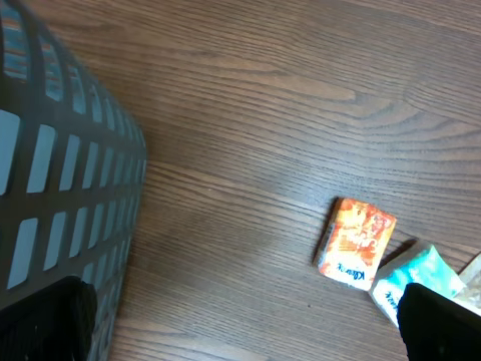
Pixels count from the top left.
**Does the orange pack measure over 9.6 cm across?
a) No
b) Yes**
a

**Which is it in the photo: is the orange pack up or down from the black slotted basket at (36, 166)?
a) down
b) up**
a

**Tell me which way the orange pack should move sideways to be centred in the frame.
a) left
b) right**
a

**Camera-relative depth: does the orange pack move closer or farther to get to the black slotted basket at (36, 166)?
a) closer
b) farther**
a

